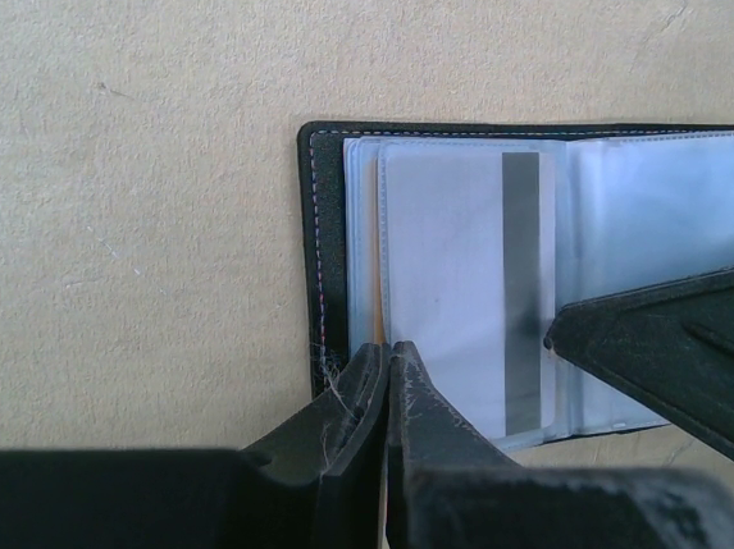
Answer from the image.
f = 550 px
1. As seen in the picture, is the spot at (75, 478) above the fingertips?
no
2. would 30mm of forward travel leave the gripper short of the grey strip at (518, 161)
yes
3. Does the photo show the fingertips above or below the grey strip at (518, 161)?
below
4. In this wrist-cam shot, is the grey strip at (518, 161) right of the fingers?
yes
